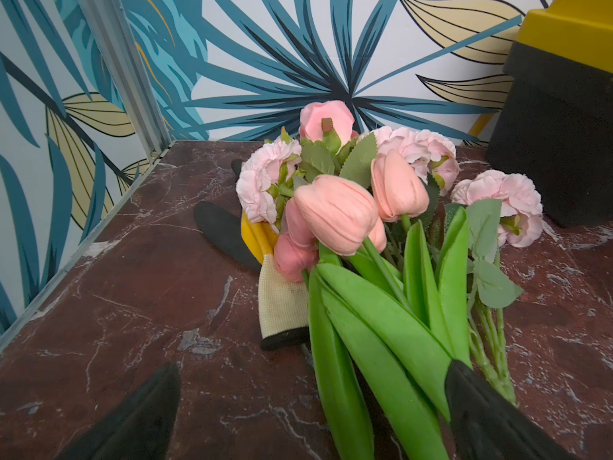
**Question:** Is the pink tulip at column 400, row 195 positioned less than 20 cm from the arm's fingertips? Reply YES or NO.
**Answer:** YES

